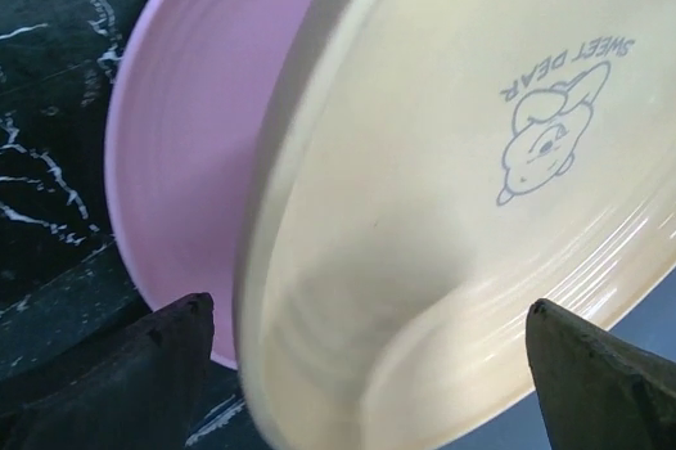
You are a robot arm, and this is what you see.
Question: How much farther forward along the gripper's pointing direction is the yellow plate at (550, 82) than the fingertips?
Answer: 26 mm

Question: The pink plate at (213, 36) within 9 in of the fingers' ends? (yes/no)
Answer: yes

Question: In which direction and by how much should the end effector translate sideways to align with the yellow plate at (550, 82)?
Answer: 42 mm to the right

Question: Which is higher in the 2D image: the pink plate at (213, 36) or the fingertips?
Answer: the pink plate at (213, 36)

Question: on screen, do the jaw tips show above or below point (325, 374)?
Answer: above

